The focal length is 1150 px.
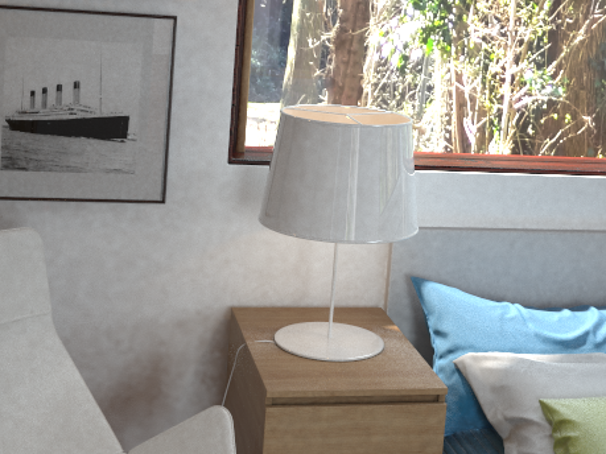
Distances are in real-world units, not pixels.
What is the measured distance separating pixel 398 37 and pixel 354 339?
901mm

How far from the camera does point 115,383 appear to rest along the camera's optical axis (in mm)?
3237

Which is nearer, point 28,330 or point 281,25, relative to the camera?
point 28,330

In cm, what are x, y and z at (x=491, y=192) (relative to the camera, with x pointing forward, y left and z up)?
(331, -55, 10)

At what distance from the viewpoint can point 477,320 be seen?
10.2ft

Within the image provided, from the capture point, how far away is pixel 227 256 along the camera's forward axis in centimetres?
321

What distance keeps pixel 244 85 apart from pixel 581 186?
40.7 inches

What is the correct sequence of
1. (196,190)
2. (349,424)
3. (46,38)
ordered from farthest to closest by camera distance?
(196,190)
(46,38)
(349,424)

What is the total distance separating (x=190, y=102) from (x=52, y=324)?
68cm

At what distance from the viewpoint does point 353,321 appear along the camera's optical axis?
125 inches

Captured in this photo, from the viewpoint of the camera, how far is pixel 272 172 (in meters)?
2.83

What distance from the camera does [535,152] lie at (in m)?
3.46

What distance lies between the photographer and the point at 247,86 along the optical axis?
3.23 m

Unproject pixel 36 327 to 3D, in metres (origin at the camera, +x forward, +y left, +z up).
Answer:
(2.79, 0.62, -0.23)

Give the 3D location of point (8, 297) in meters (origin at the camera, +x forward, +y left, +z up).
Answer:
(2.73, 0.68, -0.16)

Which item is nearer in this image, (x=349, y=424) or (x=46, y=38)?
(x=349, y=424)

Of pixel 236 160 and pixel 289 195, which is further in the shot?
pixel 236 160

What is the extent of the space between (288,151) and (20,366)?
79cm

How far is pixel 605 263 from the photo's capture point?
3.40 metres

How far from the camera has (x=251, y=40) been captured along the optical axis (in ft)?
10.5

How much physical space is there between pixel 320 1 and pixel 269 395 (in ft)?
3.84

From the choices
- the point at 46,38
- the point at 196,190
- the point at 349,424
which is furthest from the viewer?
the point at 196,190

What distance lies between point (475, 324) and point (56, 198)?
3.78 feet
